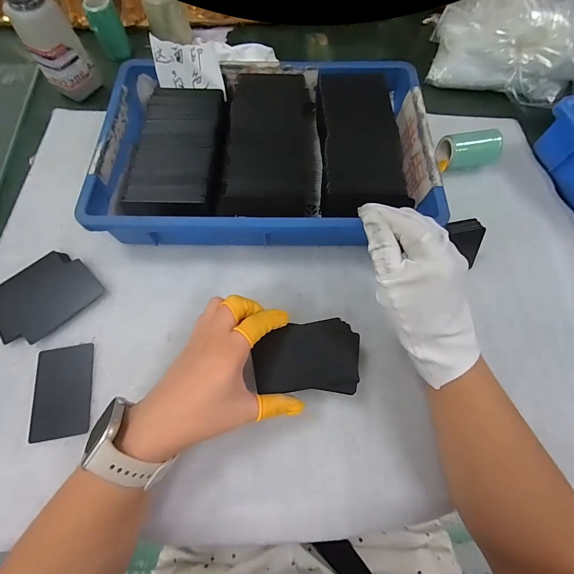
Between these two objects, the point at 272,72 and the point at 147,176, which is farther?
the point at 272,72

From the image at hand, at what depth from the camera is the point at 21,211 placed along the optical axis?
36.6 centimetres

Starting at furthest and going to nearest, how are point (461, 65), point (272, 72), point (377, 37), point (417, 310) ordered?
point (377, 37) > point (461, 65) > point (272, 72) > point (417, 310)

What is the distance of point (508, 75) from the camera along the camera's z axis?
0.409 meters

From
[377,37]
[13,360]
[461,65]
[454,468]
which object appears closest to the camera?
[454,468]

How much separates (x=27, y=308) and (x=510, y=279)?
528mm

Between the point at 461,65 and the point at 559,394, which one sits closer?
the point at 559,394

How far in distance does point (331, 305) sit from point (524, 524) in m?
0.229

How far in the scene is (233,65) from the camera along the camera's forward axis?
374 mm

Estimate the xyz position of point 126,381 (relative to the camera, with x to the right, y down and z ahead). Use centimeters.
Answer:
(-15.3, 9.0, 28.3)

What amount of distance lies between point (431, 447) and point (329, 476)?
0.308 feet

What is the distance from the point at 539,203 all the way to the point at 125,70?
53.0 centimetres

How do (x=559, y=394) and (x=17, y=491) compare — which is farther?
(x=559, y=394)

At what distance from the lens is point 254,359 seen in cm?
26.1

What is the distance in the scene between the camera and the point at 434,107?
468mm

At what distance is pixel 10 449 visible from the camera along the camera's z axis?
10.53 inches

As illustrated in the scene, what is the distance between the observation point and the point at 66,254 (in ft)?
1.115

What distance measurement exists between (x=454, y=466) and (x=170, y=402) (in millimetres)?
241

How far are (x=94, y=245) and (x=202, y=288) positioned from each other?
5.61 inches

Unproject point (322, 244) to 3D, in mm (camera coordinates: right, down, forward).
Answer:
(43, -52, 360)

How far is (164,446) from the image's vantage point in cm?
20.8

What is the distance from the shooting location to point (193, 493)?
26.3 centimetres

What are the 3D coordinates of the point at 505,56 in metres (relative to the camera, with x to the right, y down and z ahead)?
(0.293, -0.309, 0.401)
